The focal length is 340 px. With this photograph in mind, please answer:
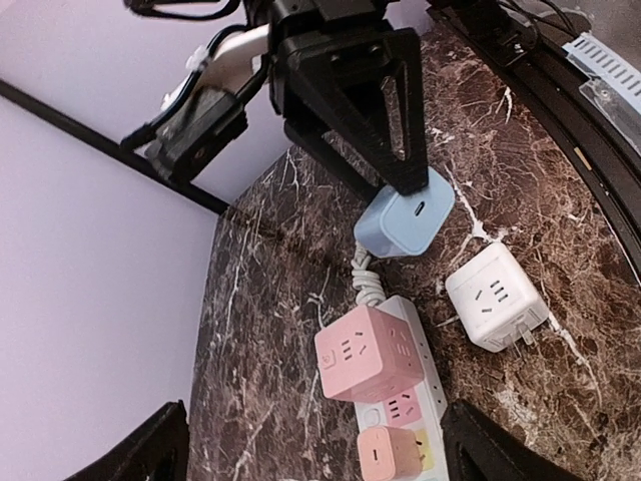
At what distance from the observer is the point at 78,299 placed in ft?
1.855

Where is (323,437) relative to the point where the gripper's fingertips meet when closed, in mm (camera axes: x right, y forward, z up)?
(9, 241, -159)

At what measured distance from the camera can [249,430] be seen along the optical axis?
16.84 inches

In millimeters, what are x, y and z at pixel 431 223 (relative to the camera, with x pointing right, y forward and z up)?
(56, 154, 8)

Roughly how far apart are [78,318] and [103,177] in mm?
359

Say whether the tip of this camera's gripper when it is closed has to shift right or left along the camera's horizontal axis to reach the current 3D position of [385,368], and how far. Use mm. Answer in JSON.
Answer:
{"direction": "right", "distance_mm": 47}

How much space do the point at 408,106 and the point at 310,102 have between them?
0.147 ft

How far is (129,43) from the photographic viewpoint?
0.570 metres

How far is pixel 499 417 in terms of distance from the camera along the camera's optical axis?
0.214m

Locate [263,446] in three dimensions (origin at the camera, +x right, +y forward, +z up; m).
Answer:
(-0.063, 0.393, -0.268)

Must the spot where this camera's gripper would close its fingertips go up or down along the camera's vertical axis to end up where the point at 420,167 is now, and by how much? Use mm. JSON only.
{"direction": "up", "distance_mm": 88}

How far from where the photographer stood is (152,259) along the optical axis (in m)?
0.737

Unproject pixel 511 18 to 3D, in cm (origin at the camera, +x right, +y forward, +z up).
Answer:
(27.6, 35.0, 30.8)

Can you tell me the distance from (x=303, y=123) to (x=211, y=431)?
518 millimetres

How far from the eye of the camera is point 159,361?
62.9cm

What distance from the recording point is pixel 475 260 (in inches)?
9.17

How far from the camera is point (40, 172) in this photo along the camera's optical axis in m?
0.602

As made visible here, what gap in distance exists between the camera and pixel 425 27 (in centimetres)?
56.9

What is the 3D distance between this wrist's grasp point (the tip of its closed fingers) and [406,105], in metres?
0.136

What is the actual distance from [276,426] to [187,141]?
1.223 ft

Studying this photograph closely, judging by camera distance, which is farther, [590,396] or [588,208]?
[588,208]

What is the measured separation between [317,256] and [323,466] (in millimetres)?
277

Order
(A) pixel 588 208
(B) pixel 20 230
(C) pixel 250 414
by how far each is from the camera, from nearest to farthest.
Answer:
(A) pixel 588 208, (C) pixel 250 414, (B) pixel 20 230

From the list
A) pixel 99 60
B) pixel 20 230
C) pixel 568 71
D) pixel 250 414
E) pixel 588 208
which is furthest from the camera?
pixel 99 60

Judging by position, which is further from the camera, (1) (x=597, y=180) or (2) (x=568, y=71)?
(2) (x=568, y=71)

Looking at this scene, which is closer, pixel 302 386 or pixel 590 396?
pixel 590 396

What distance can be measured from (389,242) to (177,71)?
2.262ft
